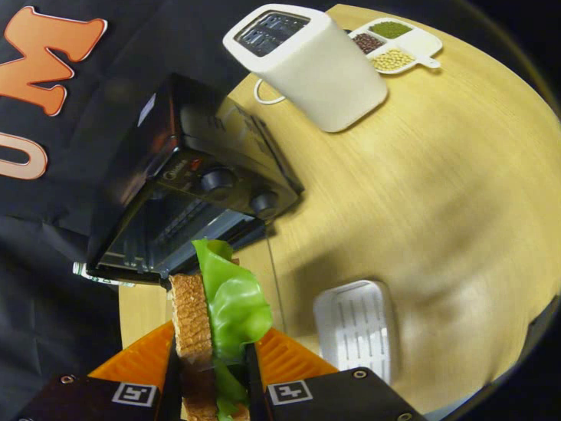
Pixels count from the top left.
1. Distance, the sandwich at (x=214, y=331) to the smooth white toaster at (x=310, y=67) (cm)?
26.6 cm
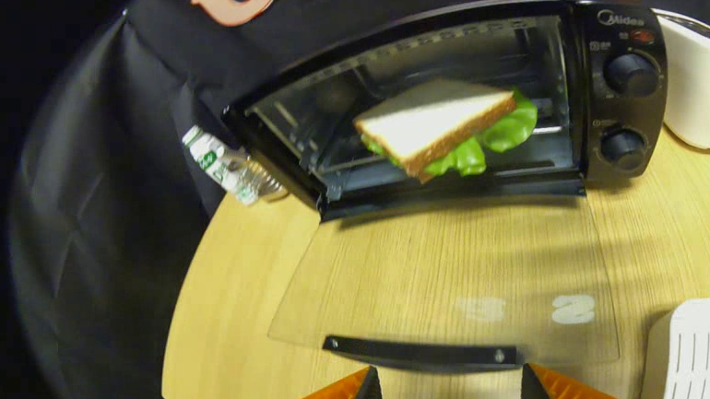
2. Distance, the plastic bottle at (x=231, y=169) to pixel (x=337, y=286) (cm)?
29.6 cm
